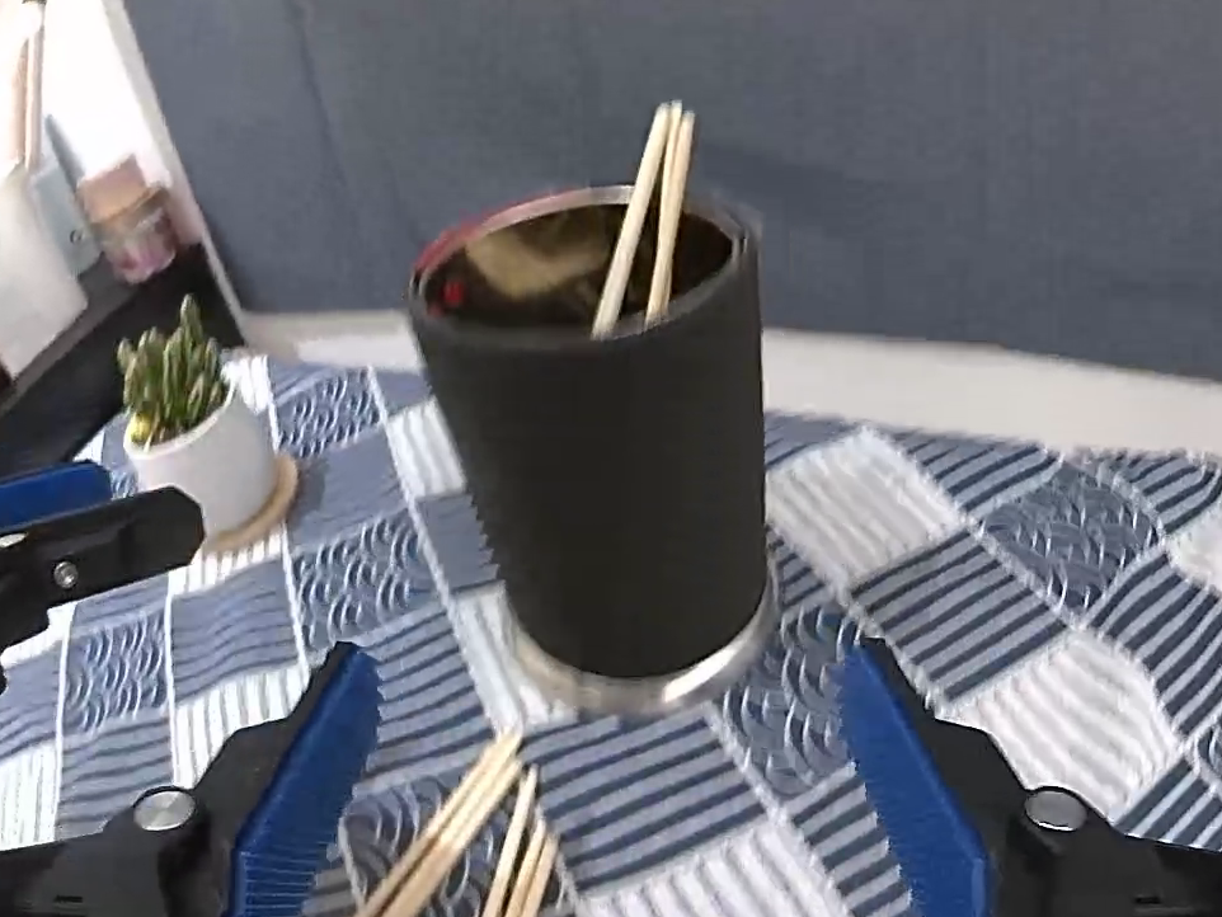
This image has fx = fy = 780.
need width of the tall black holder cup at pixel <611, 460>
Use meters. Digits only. 0.094
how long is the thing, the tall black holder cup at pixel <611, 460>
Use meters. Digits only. 0.193
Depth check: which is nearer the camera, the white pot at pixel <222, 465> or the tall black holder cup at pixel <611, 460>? tall black holder cup
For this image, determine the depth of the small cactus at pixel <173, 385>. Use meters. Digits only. 0.354
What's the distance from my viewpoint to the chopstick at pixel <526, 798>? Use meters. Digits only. 0.261
